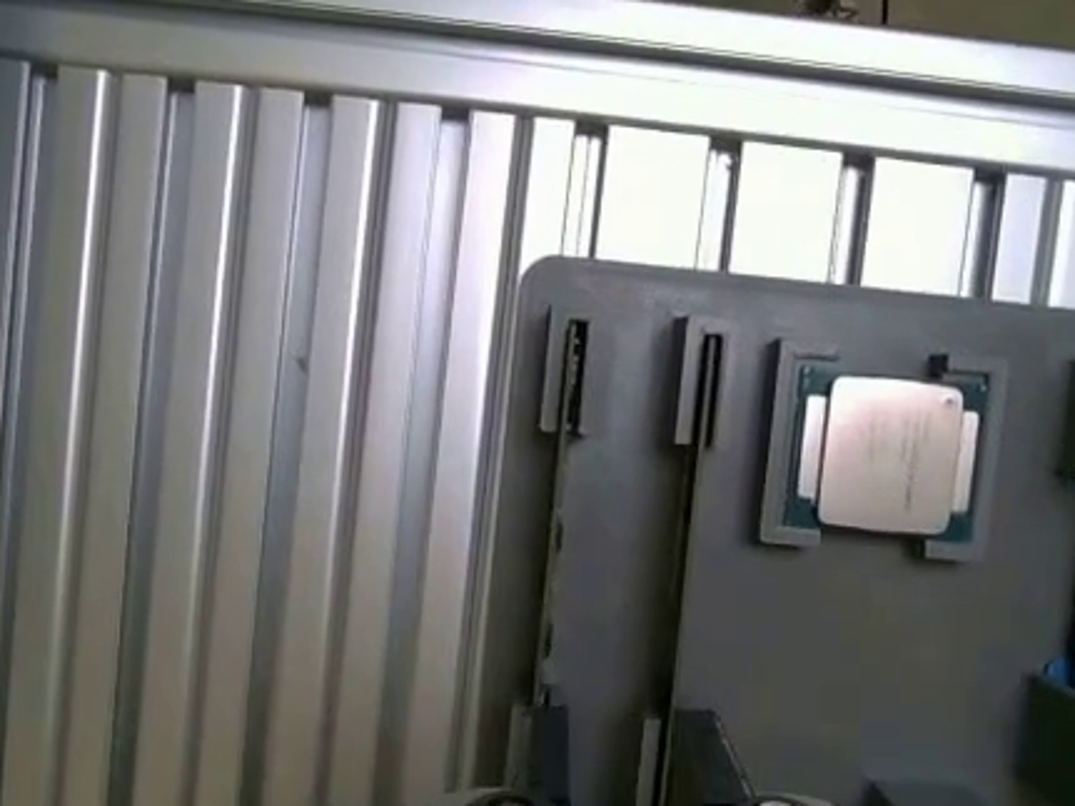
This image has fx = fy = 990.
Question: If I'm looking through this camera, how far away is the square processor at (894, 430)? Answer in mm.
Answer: It's 271 millimeters away.

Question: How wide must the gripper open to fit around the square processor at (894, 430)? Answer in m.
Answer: Roughly 0.039 meters.

